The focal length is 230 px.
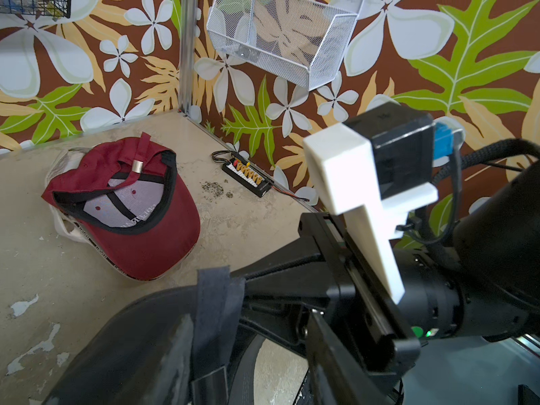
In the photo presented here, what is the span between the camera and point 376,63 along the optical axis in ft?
1.54

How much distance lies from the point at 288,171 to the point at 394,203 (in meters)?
0.61

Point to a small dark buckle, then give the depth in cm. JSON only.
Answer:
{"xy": [209, 384], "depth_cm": 11.6}

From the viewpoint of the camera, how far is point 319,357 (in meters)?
0.08

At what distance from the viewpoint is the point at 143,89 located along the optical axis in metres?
0.66

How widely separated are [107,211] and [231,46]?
0.41m

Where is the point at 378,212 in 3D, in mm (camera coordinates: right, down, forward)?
(47, 4, 104)

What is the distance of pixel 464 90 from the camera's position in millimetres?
421

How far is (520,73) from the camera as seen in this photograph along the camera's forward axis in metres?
0.38

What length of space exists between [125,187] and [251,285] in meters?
0.41

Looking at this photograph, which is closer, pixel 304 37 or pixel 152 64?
pixel 304 37

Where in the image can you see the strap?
(213, 312)

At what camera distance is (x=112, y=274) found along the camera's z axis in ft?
1.20

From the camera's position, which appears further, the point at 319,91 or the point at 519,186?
the point at 319,91

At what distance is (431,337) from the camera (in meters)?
0.15

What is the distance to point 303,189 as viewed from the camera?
71.1 cm

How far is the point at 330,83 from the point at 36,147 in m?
0.72

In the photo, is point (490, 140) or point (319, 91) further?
point (319, 91)

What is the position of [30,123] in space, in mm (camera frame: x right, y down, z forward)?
(-554, -170, 475)
